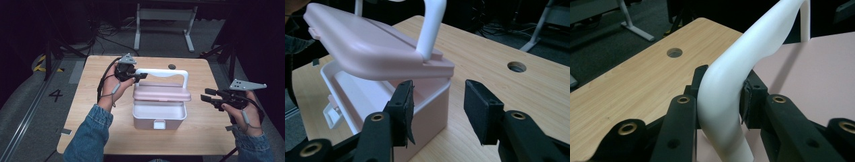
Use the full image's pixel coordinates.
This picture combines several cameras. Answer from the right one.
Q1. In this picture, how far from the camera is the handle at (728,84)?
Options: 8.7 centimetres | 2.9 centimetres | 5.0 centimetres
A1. 8.7 centimetres

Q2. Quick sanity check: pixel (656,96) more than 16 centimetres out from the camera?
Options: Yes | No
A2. Yes

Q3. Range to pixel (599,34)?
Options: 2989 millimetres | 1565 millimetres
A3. 1565 millimetres

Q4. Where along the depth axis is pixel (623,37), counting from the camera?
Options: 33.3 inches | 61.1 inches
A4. 61.1 inches

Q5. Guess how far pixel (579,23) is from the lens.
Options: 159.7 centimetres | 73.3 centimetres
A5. 159.7 centimetres

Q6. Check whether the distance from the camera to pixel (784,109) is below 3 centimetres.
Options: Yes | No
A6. No

